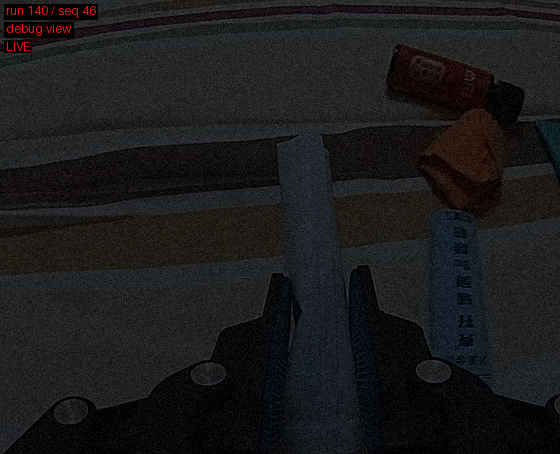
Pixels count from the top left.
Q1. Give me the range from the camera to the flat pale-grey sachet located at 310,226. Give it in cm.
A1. I'd estimate 12.8 centimetres.

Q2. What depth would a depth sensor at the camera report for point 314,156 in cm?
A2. Roughly 13.9 centimetres from the viewpoint.

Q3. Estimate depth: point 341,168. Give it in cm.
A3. It's about 18.9 centimetres away.

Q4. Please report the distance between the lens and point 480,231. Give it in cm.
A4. Depth: 17.2 centimetres.

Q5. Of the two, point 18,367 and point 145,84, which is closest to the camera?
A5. Closer: point 18,367

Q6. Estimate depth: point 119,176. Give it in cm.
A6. The camera is 18.5 centimetres from point 119,176.

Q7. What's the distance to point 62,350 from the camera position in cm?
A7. It's about 14.0 centimetres away.

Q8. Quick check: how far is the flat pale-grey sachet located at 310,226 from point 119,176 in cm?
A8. Straight line: 9.8 centimetres.

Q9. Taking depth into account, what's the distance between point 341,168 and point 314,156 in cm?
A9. That's roughly 5.2 centimetres.

